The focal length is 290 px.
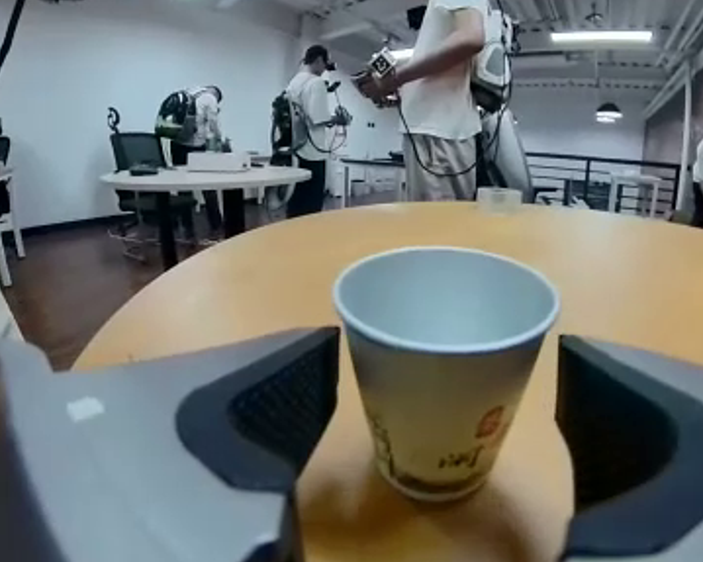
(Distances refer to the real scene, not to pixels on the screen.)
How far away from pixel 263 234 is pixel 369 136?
458.5cm

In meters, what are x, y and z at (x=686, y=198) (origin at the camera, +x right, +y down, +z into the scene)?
(4.274, -0.752, 2.141)

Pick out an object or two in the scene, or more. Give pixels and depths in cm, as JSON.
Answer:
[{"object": "cup", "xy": [445, 367], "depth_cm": 7.8}]

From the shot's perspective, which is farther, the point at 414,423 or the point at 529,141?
the point at 529,141

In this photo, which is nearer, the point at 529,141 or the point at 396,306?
the point at 396,306

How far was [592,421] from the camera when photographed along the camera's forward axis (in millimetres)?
60

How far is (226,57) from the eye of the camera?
3110 millimetres

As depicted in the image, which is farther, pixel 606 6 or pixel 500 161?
pixel 606 6

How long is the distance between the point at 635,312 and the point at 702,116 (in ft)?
14.257

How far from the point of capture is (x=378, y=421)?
10.6cm

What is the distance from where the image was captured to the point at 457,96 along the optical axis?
2.761 ft

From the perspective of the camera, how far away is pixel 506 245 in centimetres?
40.4

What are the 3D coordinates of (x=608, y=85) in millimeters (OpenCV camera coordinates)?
(3559, -2662, 2469)

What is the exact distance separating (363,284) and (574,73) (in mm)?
4894

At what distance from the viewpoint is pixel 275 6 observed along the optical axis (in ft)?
9.910

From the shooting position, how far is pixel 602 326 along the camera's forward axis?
19.7 cm

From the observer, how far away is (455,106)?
0.857m

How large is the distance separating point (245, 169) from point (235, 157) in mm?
70
